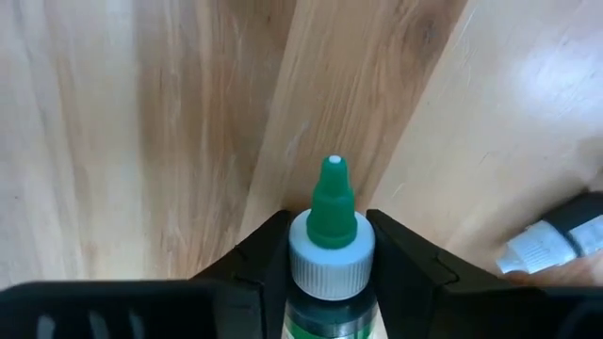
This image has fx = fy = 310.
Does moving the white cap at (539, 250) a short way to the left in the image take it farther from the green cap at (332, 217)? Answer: no
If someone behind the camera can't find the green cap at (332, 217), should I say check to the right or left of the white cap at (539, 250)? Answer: left
